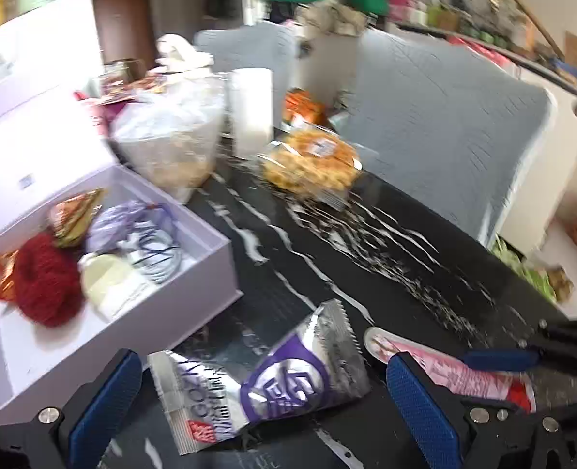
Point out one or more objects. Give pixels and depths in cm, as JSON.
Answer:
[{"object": "pouch", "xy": [456, 373], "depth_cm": 16.6}, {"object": "red fuzzy ball", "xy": [45, 281], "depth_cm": 17.7}, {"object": "cream tube", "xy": [108, 281], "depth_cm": 21.1}, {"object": "silver-and-purple snack packet", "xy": [263, 388], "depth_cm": 13.8}, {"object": "open white box", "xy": [214, 272], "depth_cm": 19.8}, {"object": "black marble table", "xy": [384, 247], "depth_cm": 27.9}]

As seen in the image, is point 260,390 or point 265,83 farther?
point 265,83

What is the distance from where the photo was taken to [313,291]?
0.780 ft

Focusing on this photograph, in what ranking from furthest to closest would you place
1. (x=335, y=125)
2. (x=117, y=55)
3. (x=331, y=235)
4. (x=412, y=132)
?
(x=117, y=55) > (x=335, y=125) > (x=412, y=132) > (x=331, y=235)

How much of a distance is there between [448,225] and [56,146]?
1.594 feet

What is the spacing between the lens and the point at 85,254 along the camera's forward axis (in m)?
0.242

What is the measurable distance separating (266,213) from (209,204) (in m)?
0.069

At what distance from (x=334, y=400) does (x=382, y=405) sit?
4.2cm

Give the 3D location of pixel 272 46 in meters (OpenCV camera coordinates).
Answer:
(-0.026, -0.444, 0.599)

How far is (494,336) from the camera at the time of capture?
0.656 feet

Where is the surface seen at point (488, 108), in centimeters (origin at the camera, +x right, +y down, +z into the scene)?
(37.3, -24.1, 42.3)

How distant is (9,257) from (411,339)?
0.393 m

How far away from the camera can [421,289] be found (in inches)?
9.46

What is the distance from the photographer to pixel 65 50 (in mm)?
616

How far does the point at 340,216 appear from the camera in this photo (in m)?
0.315

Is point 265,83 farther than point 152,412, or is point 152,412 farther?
point 265,83

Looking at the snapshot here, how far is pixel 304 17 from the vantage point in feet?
5.458

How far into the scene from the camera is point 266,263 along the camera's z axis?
0.857 feet
